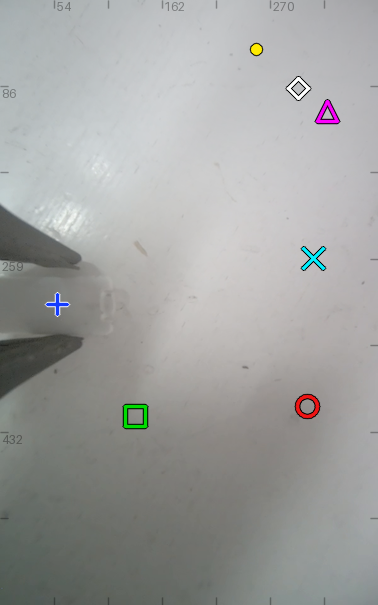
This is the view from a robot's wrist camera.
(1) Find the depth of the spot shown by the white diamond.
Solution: ~9.8 centimeters
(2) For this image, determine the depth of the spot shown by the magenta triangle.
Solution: ~9.8 centimeters
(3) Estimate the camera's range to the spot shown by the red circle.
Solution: ~10.3 centimeters
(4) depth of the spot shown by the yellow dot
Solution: ~9.7 centimeters
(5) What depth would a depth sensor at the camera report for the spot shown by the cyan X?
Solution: ~10.0 centimeters
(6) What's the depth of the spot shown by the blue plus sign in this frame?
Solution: ~9.6 centimeters
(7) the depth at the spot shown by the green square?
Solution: ~10.1 centimeters
